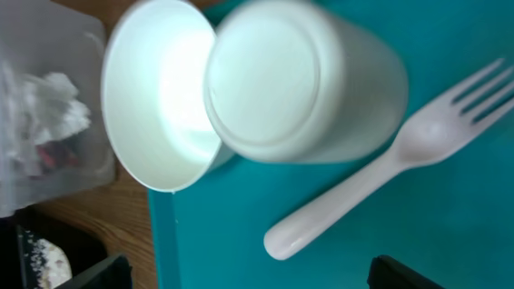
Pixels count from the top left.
hand move to the cup located at (298,86)	right 0.6 in, up 2.1 in, forward 1.1 in
